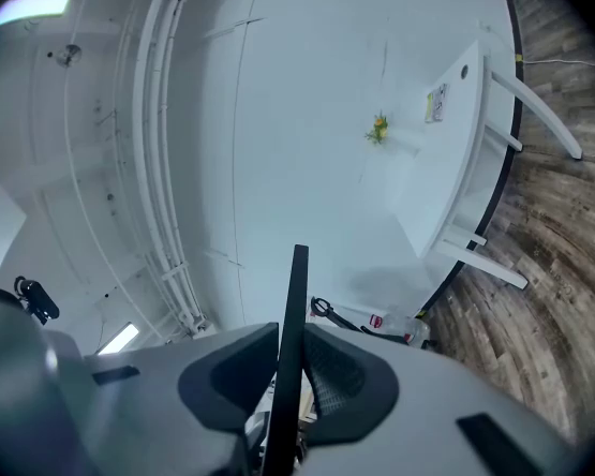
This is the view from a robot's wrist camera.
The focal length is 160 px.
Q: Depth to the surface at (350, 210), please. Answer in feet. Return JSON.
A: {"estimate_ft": 4}
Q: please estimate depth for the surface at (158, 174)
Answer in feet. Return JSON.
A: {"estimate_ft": 4}
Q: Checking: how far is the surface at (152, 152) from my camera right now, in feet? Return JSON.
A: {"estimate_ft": 3}
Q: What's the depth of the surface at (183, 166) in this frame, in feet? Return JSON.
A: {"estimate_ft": 5}
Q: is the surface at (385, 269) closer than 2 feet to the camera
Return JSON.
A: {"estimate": false}
